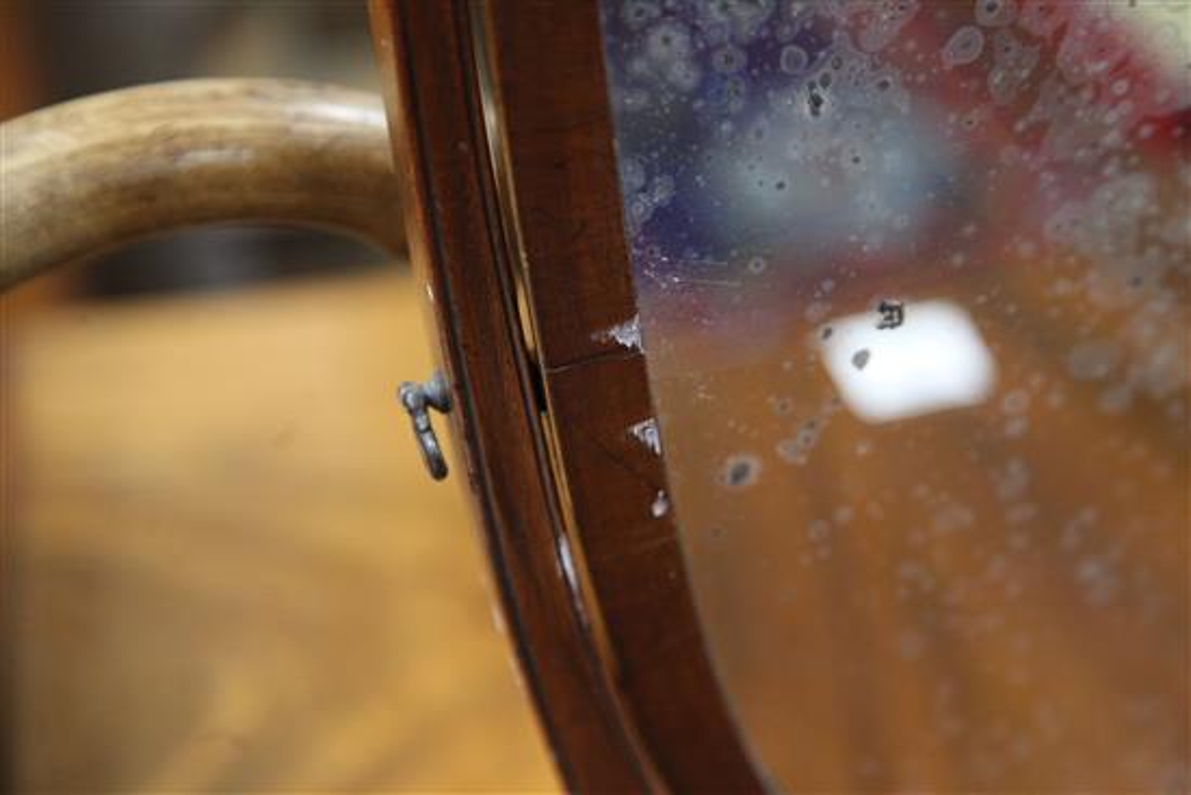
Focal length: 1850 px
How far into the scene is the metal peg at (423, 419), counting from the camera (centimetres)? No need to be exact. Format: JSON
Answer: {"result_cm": 36}
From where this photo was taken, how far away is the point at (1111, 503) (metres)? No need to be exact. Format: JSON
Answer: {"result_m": 0.47}
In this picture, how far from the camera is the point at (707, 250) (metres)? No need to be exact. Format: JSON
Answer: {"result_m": 0.35}
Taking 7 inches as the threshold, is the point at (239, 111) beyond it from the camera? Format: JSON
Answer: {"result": true}
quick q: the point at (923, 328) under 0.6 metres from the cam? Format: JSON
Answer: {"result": true}
